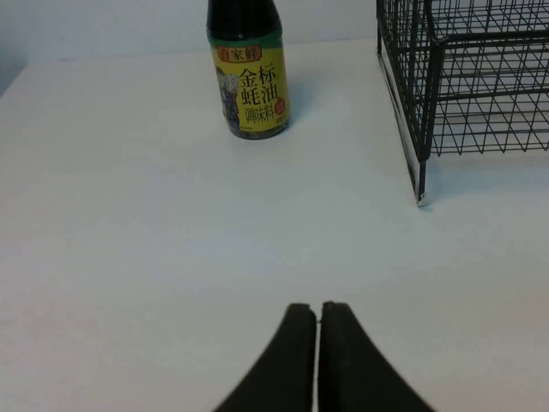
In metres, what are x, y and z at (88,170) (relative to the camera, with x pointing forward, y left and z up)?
(0.407, 0.141, 0.027)

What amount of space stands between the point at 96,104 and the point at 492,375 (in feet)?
1.328

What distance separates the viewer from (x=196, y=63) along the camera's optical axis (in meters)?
0.540

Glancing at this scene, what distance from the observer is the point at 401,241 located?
1.036 feet

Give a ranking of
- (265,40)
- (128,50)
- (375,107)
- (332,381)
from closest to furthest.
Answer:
(332,381)
(265,40)
(375,107)
(128,50)

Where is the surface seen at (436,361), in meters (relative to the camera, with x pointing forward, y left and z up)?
(0.251, -0.080, -0.077)

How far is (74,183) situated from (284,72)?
7.06 inches

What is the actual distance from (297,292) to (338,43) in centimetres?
34.2

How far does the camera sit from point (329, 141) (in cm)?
40.9

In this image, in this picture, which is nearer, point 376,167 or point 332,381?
point 332,381

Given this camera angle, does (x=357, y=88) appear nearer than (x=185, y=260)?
No

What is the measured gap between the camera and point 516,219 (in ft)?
1.052

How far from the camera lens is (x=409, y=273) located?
29.6 centimetres

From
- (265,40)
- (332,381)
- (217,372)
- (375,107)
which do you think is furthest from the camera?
(375,107)

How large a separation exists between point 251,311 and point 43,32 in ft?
1.398

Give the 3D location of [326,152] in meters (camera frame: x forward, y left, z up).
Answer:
(0.397, -0.040, 0.041)

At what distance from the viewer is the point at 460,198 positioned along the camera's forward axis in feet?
1.119

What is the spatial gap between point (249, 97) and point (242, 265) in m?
0.143

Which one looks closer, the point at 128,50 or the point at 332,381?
the point at 332,381

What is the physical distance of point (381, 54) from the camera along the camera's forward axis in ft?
1.665

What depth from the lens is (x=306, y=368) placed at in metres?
0.085

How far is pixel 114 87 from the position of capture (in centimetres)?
51.2

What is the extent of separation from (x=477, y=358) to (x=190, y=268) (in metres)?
0.169
